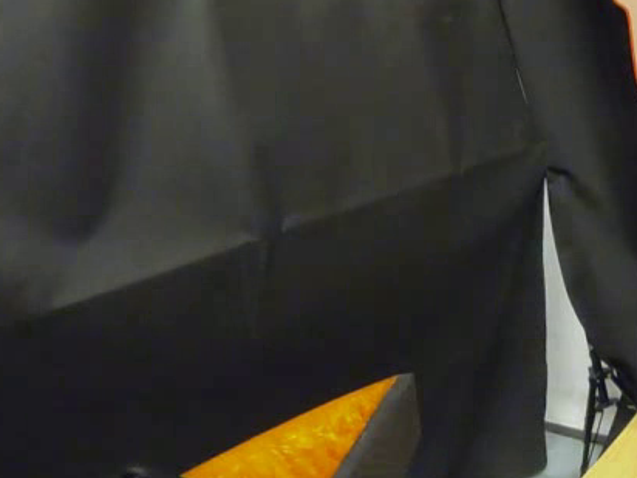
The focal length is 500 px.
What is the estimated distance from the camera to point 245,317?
55.2 cm

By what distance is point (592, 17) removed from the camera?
0.746 metres

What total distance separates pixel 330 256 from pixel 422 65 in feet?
1.211

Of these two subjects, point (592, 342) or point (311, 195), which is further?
point (592, 342)

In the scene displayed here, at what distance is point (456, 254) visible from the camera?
78.5 cm

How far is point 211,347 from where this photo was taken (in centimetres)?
52.9

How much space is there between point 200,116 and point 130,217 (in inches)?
5.48

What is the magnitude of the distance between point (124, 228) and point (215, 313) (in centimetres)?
14.1

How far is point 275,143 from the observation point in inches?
22.24

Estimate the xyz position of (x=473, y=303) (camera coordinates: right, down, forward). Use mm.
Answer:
(271, 136, 850)

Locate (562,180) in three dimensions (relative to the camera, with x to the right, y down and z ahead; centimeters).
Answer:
(49.7, -13.5, 92.0)

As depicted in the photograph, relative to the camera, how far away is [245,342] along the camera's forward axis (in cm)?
55.5

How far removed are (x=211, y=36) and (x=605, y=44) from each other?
718 mm

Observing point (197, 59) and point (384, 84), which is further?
point (384, 84)

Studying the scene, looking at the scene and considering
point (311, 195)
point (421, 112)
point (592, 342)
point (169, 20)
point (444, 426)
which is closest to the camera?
point (169, 20)

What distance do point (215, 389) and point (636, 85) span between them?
2.864ft

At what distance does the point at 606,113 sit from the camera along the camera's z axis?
31.72 inches

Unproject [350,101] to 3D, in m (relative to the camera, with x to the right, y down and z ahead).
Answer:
(0.035, -0.202, 0.630)

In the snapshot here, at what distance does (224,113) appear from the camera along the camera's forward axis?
20.67 inches

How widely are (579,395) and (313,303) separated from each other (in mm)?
932

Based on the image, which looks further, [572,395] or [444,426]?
[572,395]

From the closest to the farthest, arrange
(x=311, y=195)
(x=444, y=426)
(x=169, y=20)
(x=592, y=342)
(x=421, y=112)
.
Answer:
(x=169, y=20) → (x=311, y=195) → (x=421, y=112) → (x=444, y=426) → (x=592, y=342)

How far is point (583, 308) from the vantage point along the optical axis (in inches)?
38.95
